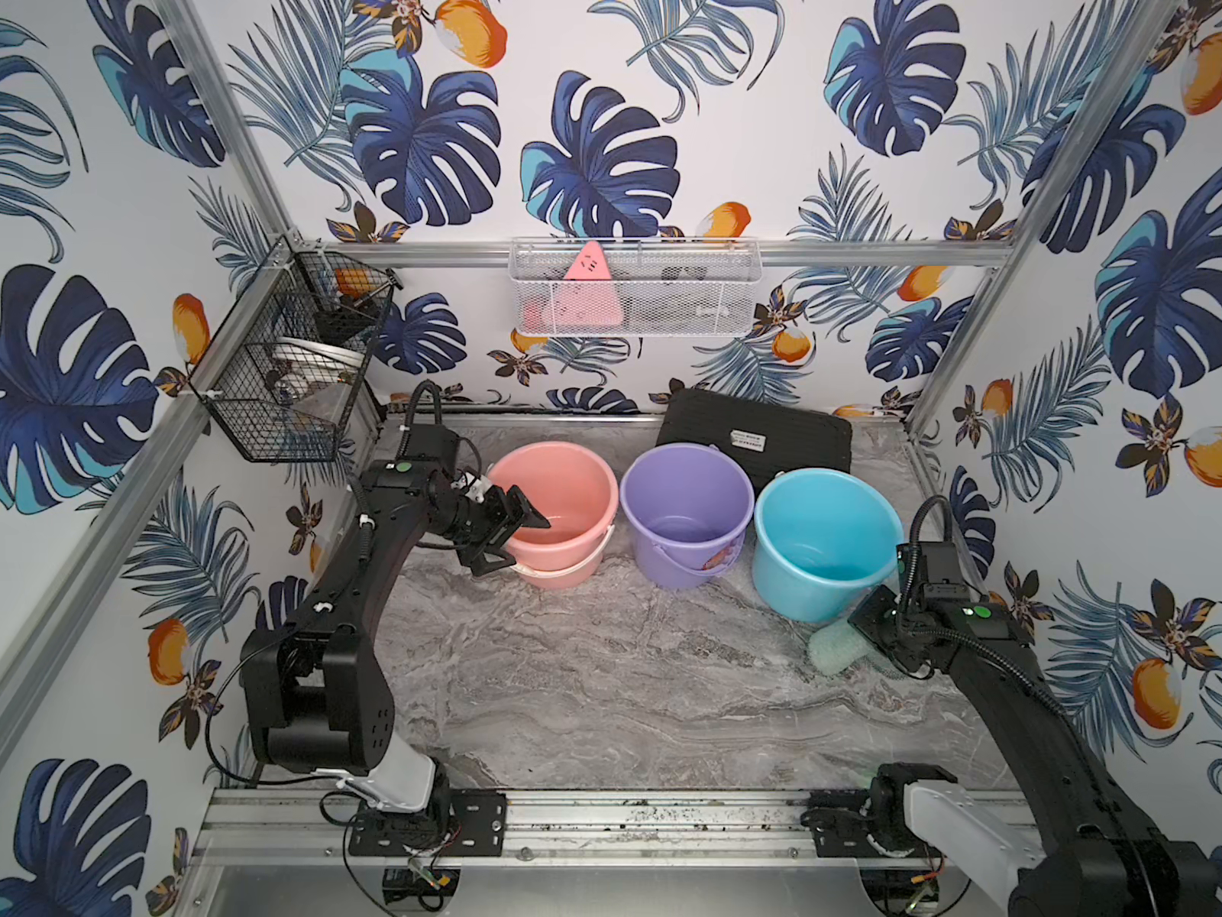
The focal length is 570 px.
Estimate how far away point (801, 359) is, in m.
1.156
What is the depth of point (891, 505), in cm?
87.1
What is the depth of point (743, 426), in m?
1.135
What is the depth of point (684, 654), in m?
0.914
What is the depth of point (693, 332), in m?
0.938
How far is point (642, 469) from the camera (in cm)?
93.0
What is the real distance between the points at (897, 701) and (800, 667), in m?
0.146
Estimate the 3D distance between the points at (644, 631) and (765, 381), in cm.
59.5
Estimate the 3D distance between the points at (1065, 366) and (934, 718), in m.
0.563
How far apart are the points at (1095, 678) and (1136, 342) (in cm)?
45.7
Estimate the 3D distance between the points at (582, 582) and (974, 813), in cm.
61.1
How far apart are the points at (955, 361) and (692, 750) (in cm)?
87.2
